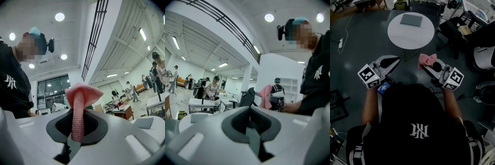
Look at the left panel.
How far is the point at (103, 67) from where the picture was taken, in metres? 2.814 m.
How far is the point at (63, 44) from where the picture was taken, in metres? 2.924 m.
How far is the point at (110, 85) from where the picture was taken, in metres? 5.349 m.
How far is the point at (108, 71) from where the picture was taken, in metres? 3.287 m.
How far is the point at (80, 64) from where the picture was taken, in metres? 4.956 m.
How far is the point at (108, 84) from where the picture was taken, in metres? 5.388 m.
